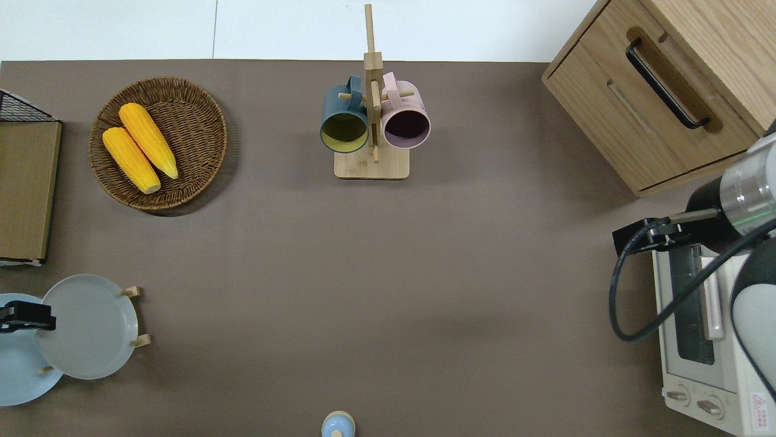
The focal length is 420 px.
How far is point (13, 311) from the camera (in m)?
0.555
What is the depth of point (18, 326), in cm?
58.7
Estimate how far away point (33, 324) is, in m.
0.599
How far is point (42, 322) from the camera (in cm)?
59.3
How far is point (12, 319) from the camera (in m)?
0.553
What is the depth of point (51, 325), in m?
0.630
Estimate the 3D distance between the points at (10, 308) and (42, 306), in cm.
4.4
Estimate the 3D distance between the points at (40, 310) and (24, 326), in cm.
2.7
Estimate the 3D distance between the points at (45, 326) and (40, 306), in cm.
5.2
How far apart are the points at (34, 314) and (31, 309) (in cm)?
0.8
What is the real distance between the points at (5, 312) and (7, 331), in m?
0.046
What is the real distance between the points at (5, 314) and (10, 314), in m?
0.008
